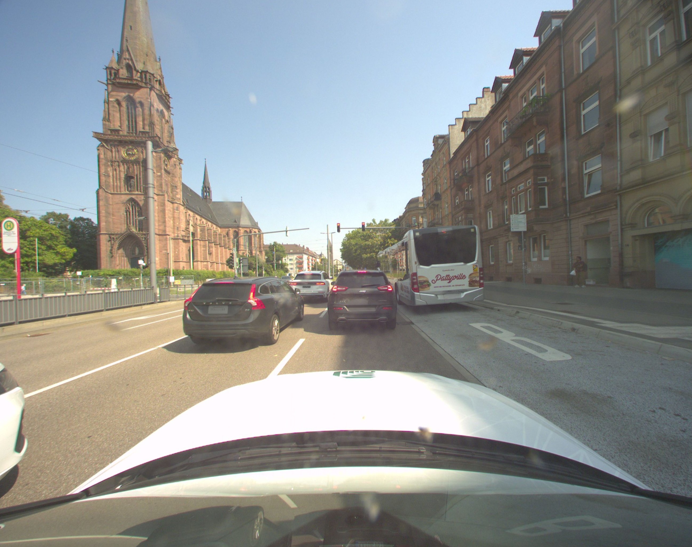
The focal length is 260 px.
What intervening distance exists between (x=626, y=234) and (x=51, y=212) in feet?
323

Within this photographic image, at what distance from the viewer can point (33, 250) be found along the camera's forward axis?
144ft

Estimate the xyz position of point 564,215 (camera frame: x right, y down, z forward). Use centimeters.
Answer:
(1354, -351, 1578)

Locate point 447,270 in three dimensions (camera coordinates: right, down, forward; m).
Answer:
(3.46, -0.10, 8.76)

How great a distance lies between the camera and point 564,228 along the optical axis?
1590cm

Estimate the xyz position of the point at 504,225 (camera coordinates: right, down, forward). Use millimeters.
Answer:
(14135, -4219, 22751)

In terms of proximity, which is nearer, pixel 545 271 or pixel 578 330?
pixel 578 330

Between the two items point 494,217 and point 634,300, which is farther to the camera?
point 494,217

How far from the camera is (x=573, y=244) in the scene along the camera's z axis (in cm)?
1552

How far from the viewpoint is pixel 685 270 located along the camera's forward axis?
10.9 metres

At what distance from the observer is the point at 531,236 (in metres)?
19.2

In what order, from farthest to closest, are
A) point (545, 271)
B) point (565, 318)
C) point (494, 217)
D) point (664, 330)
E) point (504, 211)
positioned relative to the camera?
point (494, 217) → point (504, 211) → point (545, 271) → point (565, 318) → point (664, 330)

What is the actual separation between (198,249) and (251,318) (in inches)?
2932

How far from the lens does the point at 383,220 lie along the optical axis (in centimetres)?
6899

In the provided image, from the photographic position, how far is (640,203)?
38.8ft

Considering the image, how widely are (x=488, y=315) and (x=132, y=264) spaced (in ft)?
241

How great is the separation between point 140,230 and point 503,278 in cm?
7160

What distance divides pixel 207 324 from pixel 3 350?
5.70m

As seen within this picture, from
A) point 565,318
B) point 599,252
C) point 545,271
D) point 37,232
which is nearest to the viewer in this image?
point 565,318

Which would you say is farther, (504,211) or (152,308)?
(504,211)

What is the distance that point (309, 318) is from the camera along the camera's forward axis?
8.83 m

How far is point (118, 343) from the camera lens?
6.35 meters

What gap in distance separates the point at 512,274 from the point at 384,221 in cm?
4937
